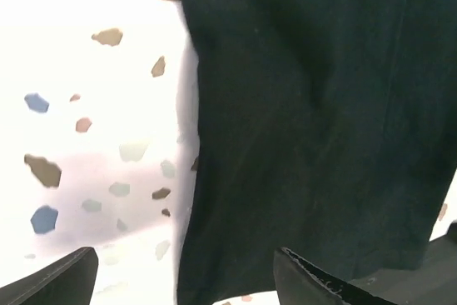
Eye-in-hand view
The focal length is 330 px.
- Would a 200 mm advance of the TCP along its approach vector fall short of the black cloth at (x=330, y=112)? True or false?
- False.
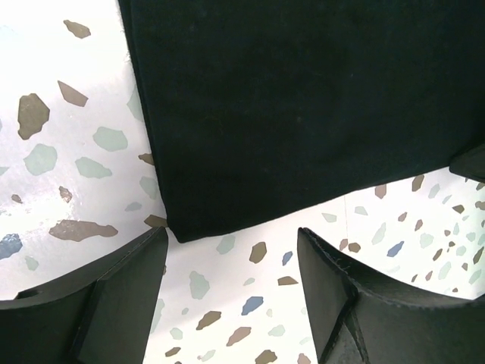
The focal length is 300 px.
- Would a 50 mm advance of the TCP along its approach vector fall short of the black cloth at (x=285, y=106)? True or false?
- True.
